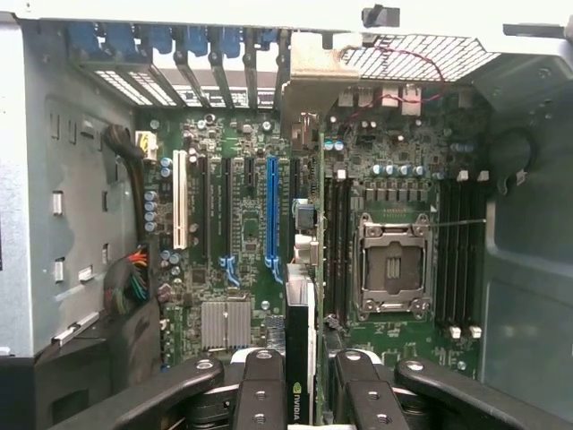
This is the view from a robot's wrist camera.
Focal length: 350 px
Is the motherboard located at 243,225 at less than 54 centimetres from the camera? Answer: Yes.
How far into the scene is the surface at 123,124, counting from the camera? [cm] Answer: Maybe 28.7 centimetres.
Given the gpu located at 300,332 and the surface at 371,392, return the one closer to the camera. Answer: I'd say the surface at 371,392.
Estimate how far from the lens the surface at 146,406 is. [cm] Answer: It's about 8.0 centimetres away.
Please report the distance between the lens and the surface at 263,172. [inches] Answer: Its depth is about 12.7 inches.
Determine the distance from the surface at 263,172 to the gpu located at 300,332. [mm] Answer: Around 216 millimetres, point to point.
